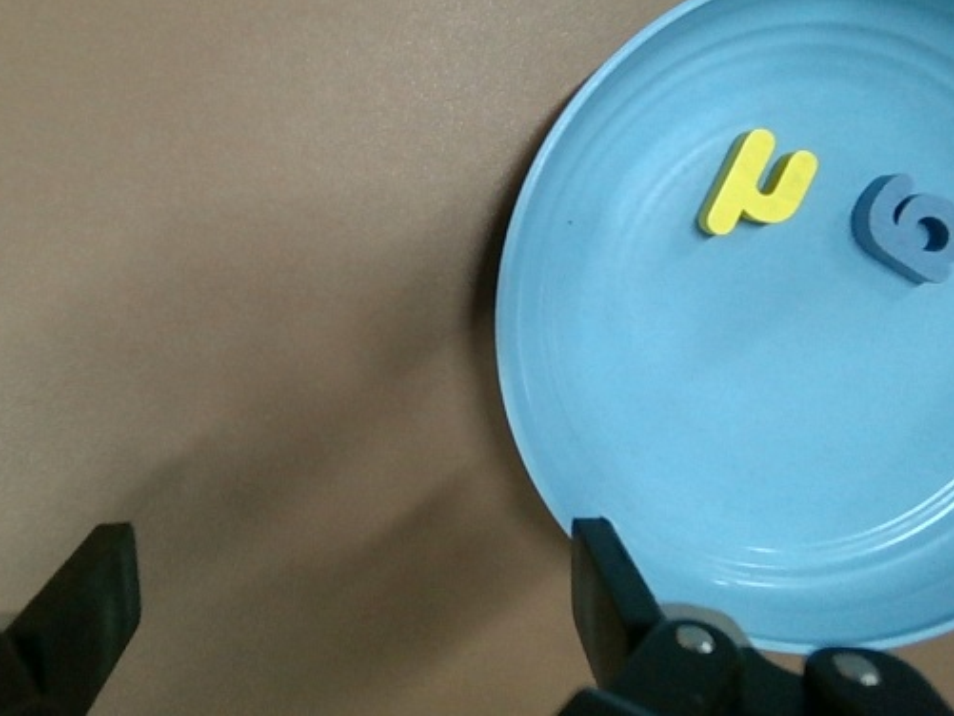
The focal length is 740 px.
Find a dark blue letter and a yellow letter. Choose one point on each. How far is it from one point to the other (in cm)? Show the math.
Dark blue letter: pixel (913, 227), depth ≈ 21.7 cm
Yellow letter: pixel (751, 176), depth ≈ 21.3 cm
Difference across the image ≈ 5.3 cm
Depth difference = 21.7 − 21.3 = 0.4 cm
Distance = √(difference across the image² + depth difference²) = √(5.3² + 0.4²) = 5.3 cm
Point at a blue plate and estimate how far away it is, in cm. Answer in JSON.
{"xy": [705, 412], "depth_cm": 22.4}
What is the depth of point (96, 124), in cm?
21.6
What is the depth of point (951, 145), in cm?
21.9
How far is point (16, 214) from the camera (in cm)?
21.7
